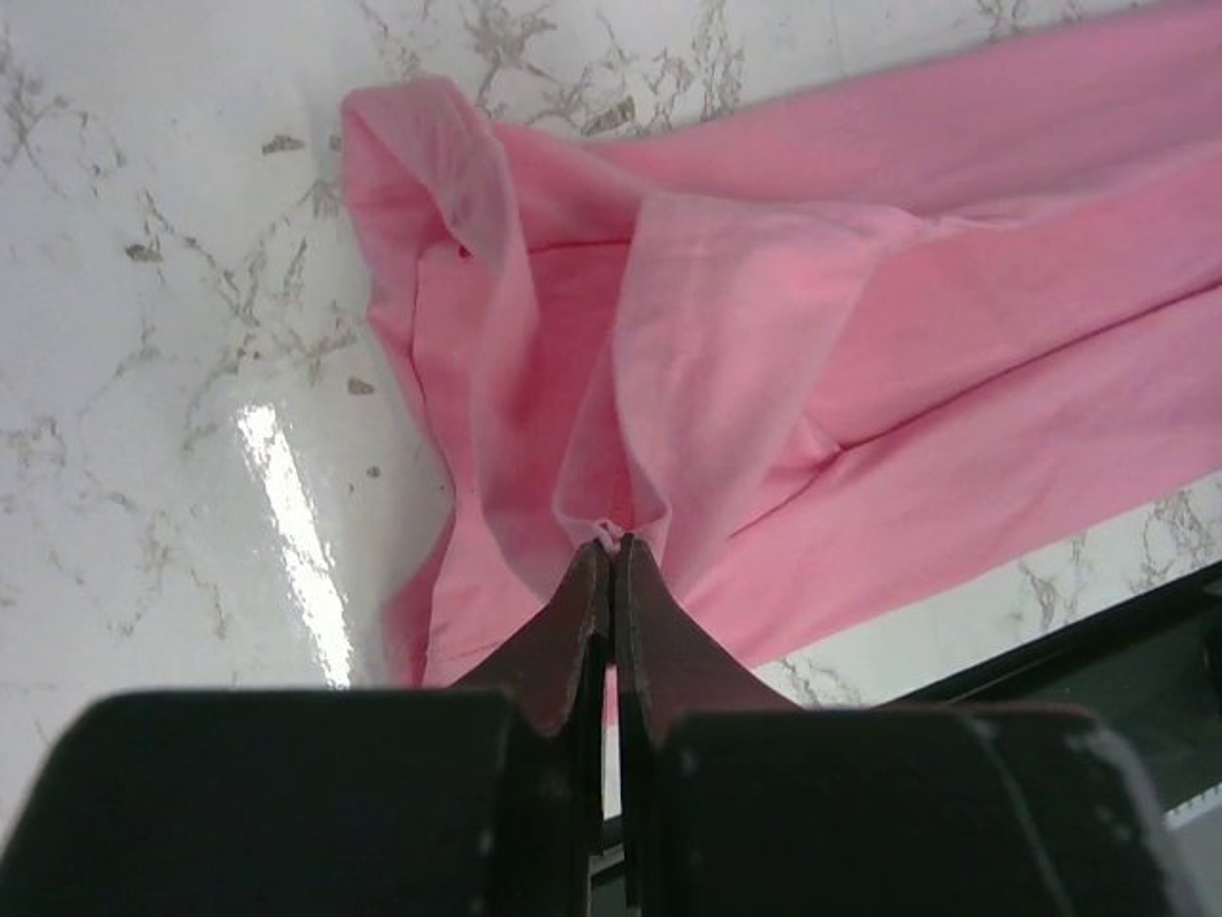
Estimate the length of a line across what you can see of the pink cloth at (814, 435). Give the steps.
Real span ≈ 24.3 cm
Endpoints: (782, 101), (834, 630)
Span in the image = √((834 - 782)² + (630 - 101)²) = 532 px
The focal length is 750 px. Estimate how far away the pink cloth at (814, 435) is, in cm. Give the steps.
Depth = focal length × real span / span in the image = 750 × 24.3 / 532 = 34.3 cm
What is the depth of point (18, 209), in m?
0.251
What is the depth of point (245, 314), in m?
0.275
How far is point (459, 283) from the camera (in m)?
0.280
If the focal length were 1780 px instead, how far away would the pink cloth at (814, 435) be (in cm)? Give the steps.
Depth = focal length × real span / span in the image = 1780 × 24.3 / 532 = 81.3 cm
